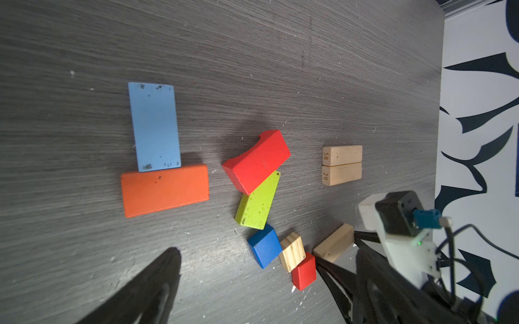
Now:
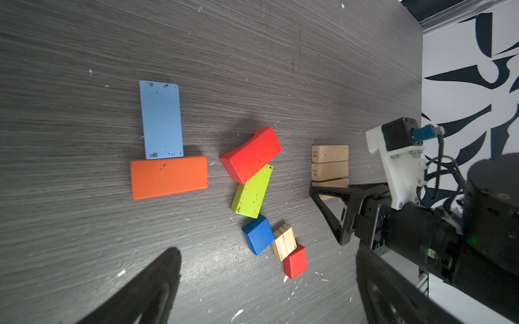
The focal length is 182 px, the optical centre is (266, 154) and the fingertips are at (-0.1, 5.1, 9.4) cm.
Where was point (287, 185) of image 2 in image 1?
[296, 190]
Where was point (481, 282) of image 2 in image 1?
out of view
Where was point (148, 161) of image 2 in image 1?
[141, 173]
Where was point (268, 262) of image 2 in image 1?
[275, 273]
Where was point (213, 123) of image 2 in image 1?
[214, 126]
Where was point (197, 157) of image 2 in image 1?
[196, 166]
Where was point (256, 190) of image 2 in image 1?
[262, 199]
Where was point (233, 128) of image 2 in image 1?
[237, 131]
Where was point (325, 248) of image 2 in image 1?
[335, 255]
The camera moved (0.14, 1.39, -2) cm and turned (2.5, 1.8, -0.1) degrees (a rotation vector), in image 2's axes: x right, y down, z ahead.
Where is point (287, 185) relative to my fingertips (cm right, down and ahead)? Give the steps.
Same point in image 1: (296, 190)
Lens distortion: small
With the camera's turn undone = (296, 190) rotated by (-2.5, -1.8, 0.1) degrees = (290, 198)
Disparity in y = 198 - 185 = 13 px
Pixels from centre = 198 - 154 = 44 px
Depth = (focal length * move down - pixels from centre * move ahead) / disparity = (182 * 1.39 - 44 * (-2)) / 13 = (252.98 - (-88)) / 13 = 340.98 / 13 = 26.2 cm
Right of the camera ~ 3.1 cm
Down from the camera ~ 4.2 cm
Offset = (right, down, depth) - fingertips = (3.1, 4.2, 26.2) - (-0.1, 5.1, 9.4) = (3.2, -0.9, 16.8) cm
Between the fingers? no
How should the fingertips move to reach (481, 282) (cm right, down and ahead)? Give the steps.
Same point in image 1: out of view, so can't triangulate
Depth by eye ~ 13.9 cm
Right of the camera ~ 16.5 cm
Down from the camera ~ 9.2 cm
Offset = (right, down, depth) - fingertips = (16.5, 9.2, 13.9) - (-0.1, 5.1, 9.4) = (16.6, 4.1, 4.5) cm
Between the fingers? no
